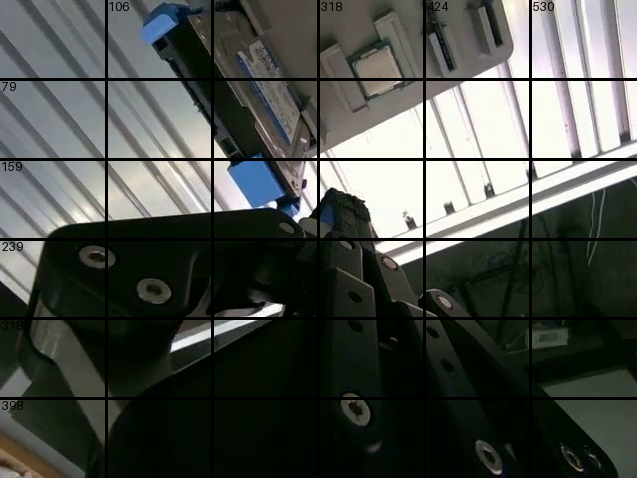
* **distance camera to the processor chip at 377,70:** 31.1 centimetres
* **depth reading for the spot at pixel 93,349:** 6.9 centimetres
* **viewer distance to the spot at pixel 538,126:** 34.4 centimetres
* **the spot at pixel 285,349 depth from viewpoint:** 8.0 centimetres
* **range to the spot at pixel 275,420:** 6.4 centimetres
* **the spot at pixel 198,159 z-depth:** 37.5 centimetres
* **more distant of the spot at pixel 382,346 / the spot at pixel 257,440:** the spot at pixel 382,346
